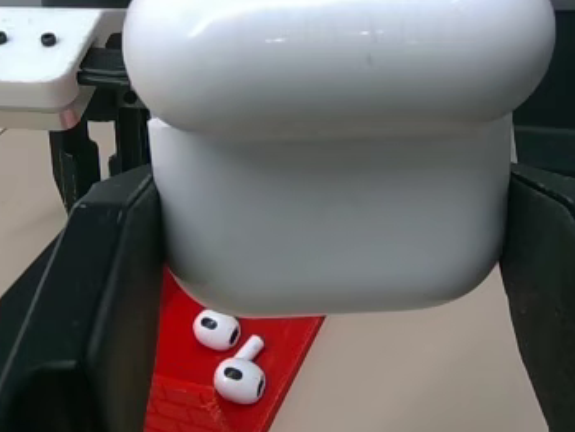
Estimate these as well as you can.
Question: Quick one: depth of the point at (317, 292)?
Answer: Around 93 millimetres.

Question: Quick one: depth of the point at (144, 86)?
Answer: Around 74 millimetres.

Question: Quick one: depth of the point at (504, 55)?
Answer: Around 72 millimetres.

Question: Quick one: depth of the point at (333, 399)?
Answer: Around 232 millimetres.

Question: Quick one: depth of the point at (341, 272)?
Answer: Around 92 millimetres.

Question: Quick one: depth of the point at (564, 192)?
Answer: Around 84 millimetres.

